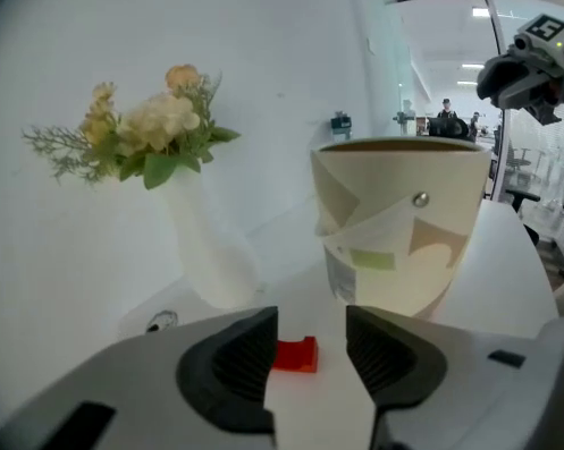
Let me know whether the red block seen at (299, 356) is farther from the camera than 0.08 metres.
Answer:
Yep.
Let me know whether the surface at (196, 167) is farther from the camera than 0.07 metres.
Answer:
Yep.
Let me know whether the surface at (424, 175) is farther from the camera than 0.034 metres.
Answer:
Yep.
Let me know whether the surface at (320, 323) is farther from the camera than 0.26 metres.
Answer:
Nope.
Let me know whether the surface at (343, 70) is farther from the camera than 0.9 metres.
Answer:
Nope.
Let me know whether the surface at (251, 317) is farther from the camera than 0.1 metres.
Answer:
Nope.
